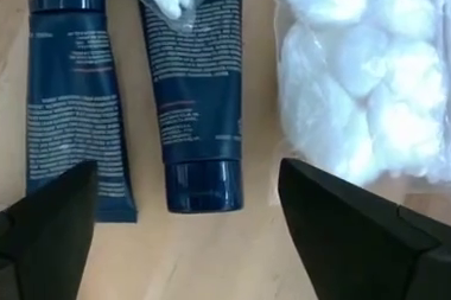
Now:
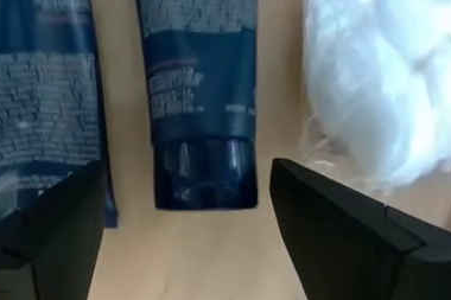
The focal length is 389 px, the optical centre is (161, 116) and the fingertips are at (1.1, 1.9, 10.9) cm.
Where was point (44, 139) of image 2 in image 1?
[80, 156]
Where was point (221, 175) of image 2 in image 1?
[214, 187]
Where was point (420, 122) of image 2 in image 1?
[361, 145]
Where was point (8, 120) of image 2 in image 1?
[53, 143]
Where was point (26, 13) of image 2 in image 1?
[64, 66]
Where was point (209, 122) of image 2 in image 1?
[204, 148]
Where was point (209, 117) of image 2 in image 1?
[204, 145]
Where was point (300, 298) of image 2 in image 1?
[279, 275]
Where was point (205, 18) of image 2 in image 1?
[200, 65]
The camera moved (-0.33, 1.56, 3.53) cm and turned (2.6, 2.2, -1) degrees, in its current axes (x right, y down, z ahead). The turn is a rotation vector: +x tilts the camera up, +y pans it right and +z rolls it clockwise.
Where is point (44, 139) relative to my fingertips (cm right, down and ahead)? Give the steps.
Same point in image 1: (80, 156)
Lens distortion: small
Without the rotation = (80, 156) rotated by (-2.6, -2.2, 1) degrees = (63, 173)
Disparity in y = 173 - 139 = 34 px
Pixels from centre = 173 - 116 = 57 px
Depth = (focal length * move down - pixels from centre * move ahead) / disparity = (389 * 1.56 - 57 * 3.53) / 34 = (606.84 - 201.21) / 34 = 405.63 / 34 = 11.9 cm
Right of the camera = (x - centre x) * depth / focal length = (44 - 161) * 11.9 / 389 = -3.6 cm
Down from the camera = (y - centre y) * depth / focal length = (139 - 116) * 11.9 / 389 = 0.7 cm
From the fingertips = (right, down, depth) - fingertips = (-3.6, 0.7, 11.9) - (1.1, 1.9, 10.9) = (-4.7, -1.2, 1.0) cm
Would closing now pinch that exact spot? maybe
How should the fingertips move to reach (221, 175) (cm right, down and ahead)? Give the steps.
Same point in image 1: (214, 187)
Lens distortion: small
Without the rotation = (214, 187) rotated by (-2.6, -2.2, 1) degrees = (198, 206)
Disparity in y = 206 - 175 = 31 px
Pixels from centre = 206 - 116 = 90 px
Depth = (focal length * move down - pixels from centre * move ahead) / disparity = (389 * 1.56 - 90 * 3.53) / 31 = (606.84 - 317.7) / 31 = 289.14 / 31 = 9.3 cm
Right of the camera = (x - centre x) * depth / focal length = (221 - 161) * 9.3 / 389 = 1.4 cm
Down from the camera = (y - centre y) * depth / focal length = (175 - 116) * 9.3 / 389 = 1.4 cm
From the fingertips = (right, down, depth) - fingertips = (1.4, 1.4, 9.3) - (1.1, 1.9, 10.9) = (0.3, -0.5, -1.6) cm
Would closing now pinch that exact spot? yes
